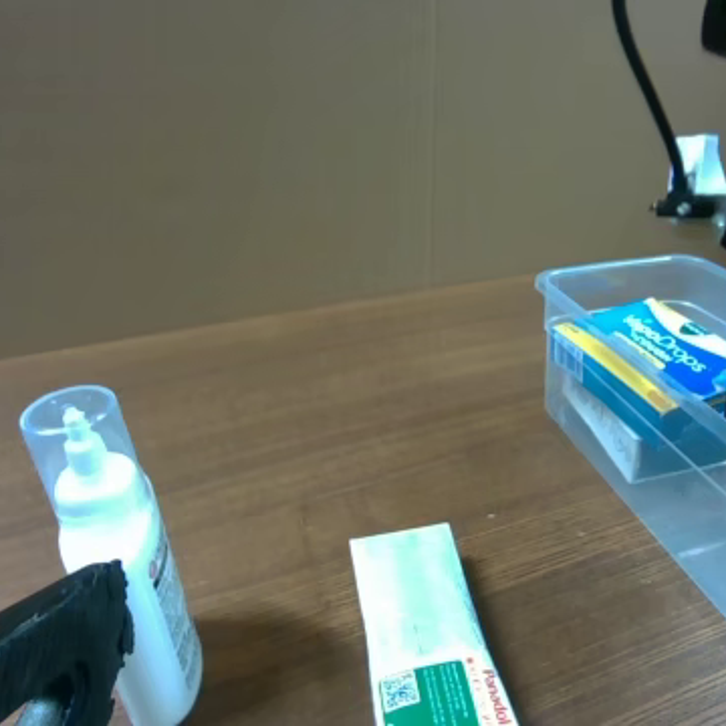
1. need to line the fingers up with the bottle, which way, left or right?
left
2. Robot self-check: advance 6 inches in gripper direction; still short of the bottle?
no
